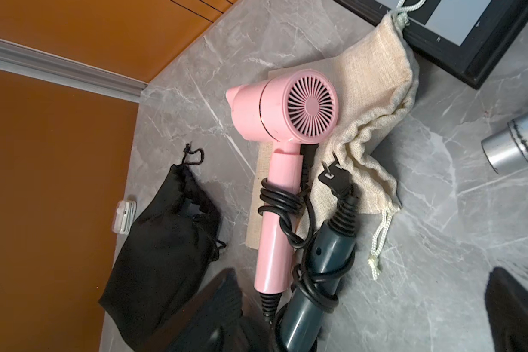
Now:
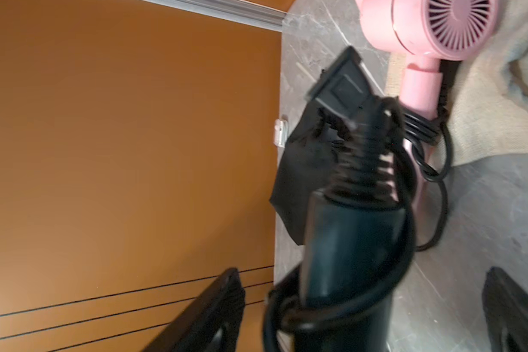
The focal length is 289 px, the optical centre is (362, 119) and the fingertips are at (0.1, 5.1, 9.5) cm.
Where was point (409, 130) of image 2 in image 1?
[277, 205]
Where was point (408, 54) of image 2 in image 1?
[274, 142]
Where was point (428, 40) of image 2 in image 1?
[289, 130]
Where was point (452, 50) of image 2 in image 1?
[307, 136]
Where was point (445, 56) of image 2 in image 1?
[303, 141]
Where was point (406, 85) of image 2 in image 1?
[274, 167]
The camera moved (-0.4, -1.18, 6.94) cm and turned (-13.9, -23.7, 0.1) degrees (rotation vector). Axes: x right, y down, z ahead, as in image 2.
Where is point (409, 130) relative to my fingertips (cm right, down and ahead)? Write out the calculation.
In image 1: (277, 205)
Lens distortion: small
Corrected for the turn = (277, 205) rotated by (13.9, 23.7, -0.1) degrees = (401, 130)
Disparity in x = 401 - 409 = -8 px, too small to triangulate
Depth by eye ≈ 22.6 cm
Right of the camera = (x - centre x) × depth / focal length = (409 - 362) × 22.6 / 289 = 3.7 cm
Down from the camera = (y - centre y) × depth / focal length = (130 - 119) × 22.6 / 289 = 0.9 cm
From the fingertips = (right, down, depth) - fingertips = (3.7, 0.9, 22.6) - (0.1, 5.1, 9.5) = (3.6, -4.2, 13.1) cm
Would closing now pinch that exact spot? no
